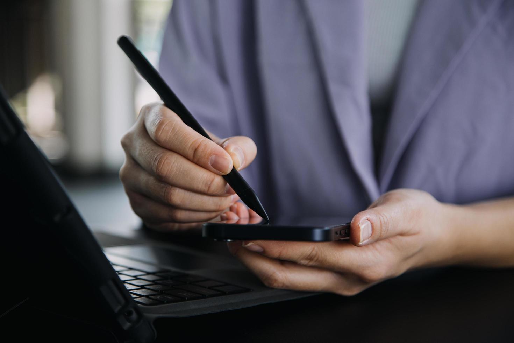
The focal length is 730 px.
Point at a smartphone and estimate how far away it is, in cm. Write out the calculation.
Position in the image: (279, 230)
Endpoints: (202, 231), (349, 229)
Size in the image = √((349 − 202)² + (231 − 229)²) = 147 px
Physical size ≈ 8.5 cm
Depth = focal length × physical size ÷ size in the image = 730 × 8.5 ÷ 147 = 42.2 cm
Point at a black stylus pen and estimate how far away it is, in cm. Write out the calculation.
Position in the image: (187, 119)
Endpoints: (121, 37), (267, 219)
Size in the image = √((267 − 121)² + (219 − 37)²) = 233 px
Physical size ≈ 16.9 cm
Depth = focal length × physical size ÷ size in the image = 730 × 16.9 ÷ 233 = 52.9 cm
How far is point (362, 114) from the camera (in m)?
0.685
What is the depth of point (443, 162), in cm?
67.4
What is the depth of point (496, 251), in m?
0.577
